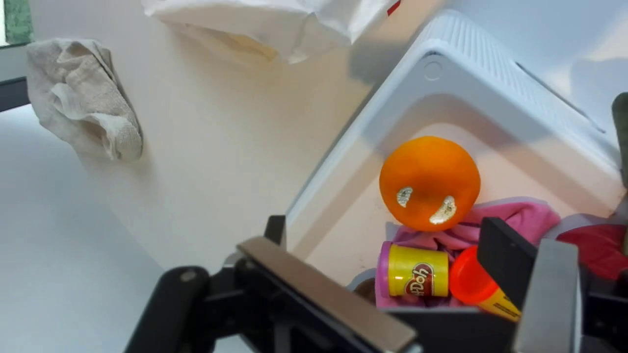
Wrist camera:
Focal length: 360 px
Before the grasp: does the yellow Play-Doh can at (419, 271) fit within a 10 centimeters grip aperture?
yes

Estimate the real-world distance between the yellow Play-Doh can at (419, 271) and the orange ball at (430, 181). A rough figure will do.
approx. 8 centimeters

